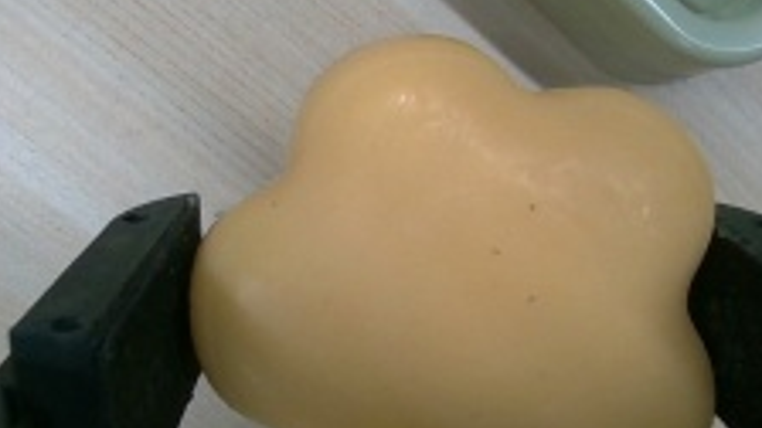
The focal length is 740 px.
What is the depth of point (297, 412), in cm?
8.1
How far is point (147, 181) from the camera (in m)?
0.164
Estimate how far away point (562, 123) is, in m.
0.082
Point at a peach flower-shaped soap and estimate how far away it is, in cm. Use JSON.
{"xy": [440, 283], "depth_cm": 7.8}
